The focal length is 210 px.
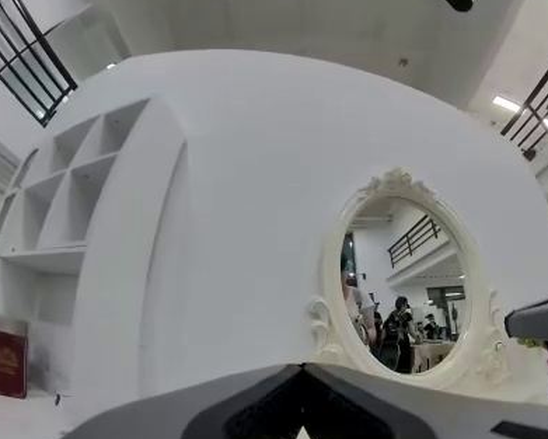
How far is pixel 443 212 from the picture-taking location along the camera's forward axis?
60.1cm

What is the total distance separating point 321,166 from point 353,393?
2.654 feet

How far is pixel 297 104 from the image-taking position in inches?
40.39

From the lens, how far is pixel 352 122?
92.5cm

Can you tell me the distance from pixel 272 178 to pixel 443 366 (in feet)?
2.76

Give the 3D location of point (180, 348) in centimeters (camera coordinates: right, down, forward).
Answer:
(-29.3, 37.4, 54.2)

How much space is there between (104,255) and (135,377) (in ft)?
1.25

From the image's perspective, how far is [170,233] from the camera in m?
0.74

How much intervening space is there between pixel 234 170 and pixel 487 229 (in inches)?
40.50

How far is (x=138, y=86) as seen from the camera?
4.771 ft

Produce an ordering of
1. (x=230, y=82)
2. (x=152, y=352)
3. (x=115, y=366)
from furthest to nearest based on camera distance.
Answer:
1. (x=230, y=82)
2. (x=152, y=352)
3. (x=115, y=366)

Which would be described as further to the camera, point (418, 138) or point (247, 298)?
point (418, 138)

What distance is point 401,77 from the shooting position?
12.131ft

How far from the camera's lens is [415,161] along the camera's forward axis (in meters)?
0.78

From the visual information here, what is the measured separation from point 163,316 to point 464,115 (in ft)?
5.94

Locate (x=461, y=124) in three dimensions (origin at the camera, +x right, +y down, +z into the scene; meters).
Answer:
(1.037, -0.595, 0.910)

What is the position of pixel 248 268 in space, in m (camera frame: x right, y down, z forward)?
(-0.080, 0.150, 0.640)

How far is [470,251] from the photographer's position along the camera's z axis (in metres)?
0.53

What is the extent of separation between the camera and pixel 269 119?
979 millimetres

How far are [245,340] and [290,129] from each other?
0.85 metres

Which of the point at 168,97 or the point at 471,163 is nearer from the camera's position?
the point at 471,163

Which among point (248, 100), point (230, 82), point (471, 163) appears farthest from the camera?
point (230, 82)

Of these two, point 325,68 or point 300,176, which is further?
point 325,68
